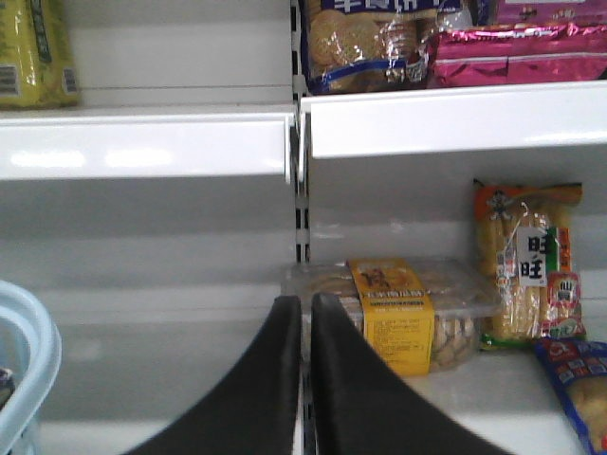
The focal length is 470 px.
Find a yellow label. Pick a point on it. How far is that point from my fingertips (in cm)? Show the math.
Where the fingertips would meet: pixel (306, 329), depth ≈ 12.0 cm
Yellow label: pixel (396, 303), depth ≈ 50.1 cm
Forward = object depth − fingertip depth = 50.1 − 12.0 = 38.1 cm
Right of the fingertips ≈ 9.7 cm
Down from the fingertips ≈ 6.7 cm
Straight-line distance = √(forward² + right² + down²) = √(38.1² + 9.7² + 6.7²) = 39.9 cm
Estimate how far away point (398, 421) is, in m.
0.07
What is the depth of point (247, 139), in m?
0.26
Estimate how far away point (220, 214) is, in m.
0.63
